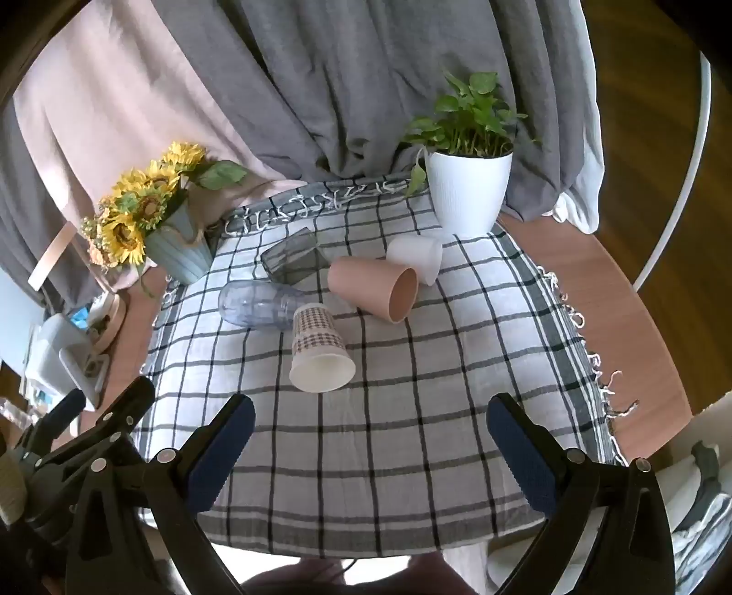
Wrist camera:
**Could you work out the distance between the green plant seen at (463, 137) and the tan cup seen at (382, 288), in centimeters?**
Somewhere around 27.3 centimeters.

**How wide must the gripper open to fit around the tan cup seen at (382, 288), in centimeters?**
Looks like 6.5 centimeters.

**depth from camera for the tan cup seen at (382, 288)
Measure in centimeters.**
32.4 centimeters or so.

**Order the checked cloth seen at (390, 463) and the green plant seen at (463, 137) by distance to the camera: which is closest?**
The checked cloth is the nearer one.

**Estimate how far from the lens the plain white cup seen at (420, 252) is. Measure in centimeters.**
The depth is 35.6 centimeters.

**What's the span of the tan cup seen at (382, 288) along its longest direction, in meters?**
0.122 meters, roughly.

